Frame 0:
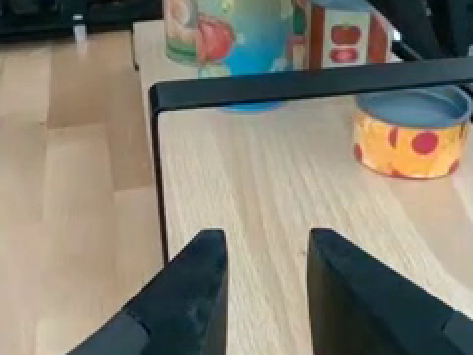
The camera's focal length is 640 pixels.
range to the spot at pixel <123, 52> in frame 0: 63.7 centimetres
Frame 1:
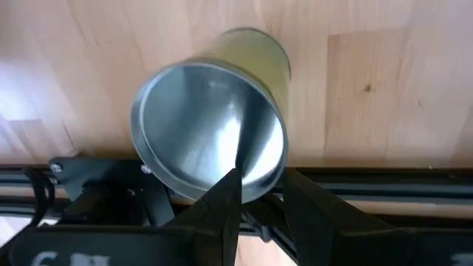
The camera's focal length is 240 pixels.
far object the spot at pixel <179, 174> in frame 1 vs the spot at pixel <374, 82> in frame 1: the spot at pixel <374, 82> in frame 1
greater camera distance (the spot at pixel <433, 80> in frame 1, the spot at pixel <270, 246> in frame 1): the spot at pixel <270, 246> in frame 1
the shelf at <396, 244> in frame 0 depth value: 31.6 centimetres
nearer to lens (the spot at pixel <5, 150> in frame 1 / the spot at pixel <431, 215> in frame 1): the spot at pixel <431, 215> in frame 1
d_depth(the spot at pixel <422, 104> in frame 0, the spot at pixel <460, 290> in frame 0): 7.4 centimetres
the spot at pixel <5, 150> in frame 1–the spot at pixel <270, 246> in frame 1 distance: 32.6 centimetres
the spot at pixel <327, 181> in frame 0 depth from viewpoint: 36.3 centimetres
